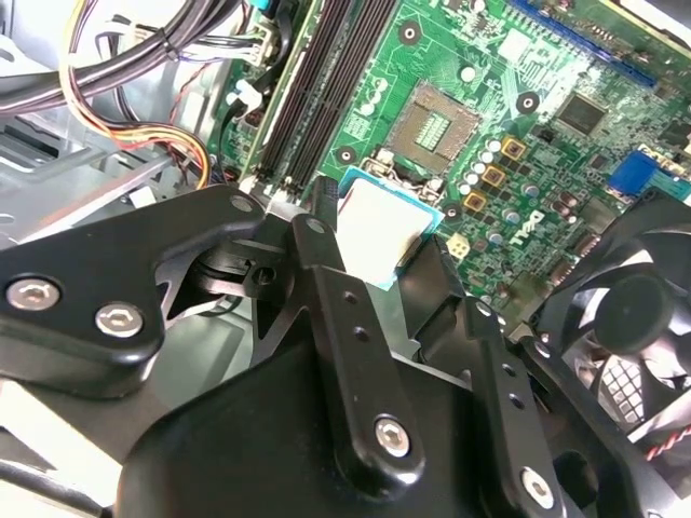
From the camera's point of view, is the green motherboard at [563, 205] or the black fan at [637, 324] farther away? That's the green motherboard.
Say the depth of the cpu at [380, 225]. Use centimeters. The cpu at [380, 225] sits about 15.4 centimeters away.
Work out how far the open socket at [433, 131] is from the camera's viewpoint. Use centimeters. The camera is 24.6 centimeters from the open socket at [433, 131].
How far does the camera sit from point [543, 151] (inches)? Around 9.6 inches.
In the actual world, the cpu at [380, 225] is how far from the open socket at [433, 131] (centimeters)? The distance is about 11.6 centimeters.
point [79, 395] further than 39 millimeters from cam Yes.
